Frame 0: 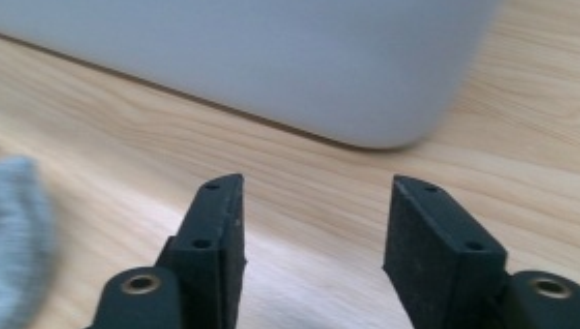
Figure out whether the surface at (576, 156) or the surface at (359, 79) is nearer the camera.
The surface at (359, 79).
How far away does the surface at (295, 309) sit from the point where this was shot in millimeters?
About 127mm.
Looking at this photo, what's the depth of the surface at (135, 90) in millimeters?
About 189mm.
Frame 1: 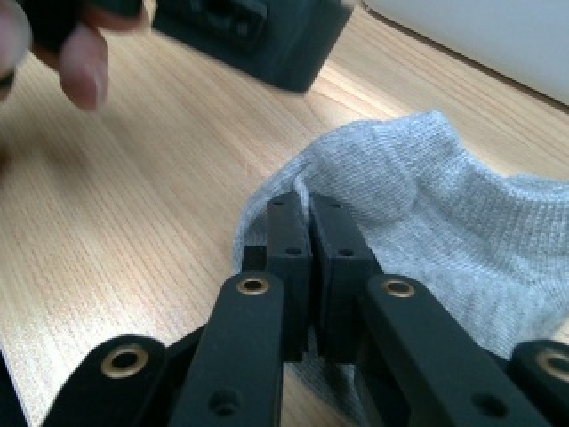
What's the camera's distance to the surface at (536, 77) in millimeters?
About 156mm.
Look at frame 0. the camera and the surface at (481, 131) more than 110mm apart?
Yes.
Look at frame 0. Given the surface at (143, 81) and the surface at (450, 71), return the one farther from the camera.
The surface at (143, 81).
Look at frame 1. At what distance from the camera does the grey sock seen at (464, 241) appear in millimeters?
About 104mm.
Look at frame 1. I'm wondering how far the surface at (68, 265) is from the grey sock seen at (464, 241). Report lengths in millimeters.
About 120mm.
